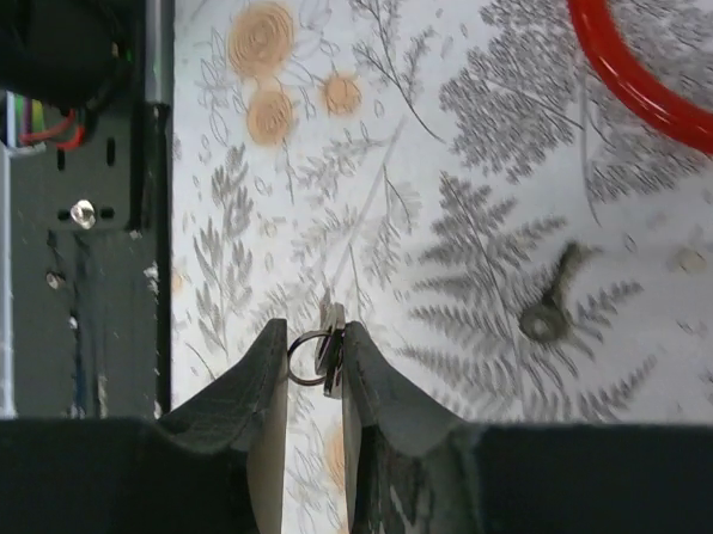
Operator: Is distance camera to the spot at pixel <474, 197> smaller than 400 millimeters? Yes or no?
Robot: Yes.
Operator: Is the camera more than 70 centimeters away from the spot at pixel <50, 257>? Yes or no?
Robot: No.
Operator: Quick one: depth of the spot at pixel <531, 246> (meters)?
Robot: Approx. 0.220 meters.
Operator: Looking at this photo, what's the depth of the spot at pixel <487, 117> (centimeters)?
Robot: Approx. 22.5 centimeters.
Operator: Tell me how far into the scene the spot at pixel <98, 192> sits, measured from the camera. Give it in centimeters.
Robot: Approx. 28.6 centimeters.
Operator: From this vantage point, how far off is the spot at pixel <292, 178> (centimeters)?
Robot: Approx. 25.6 centimeters.
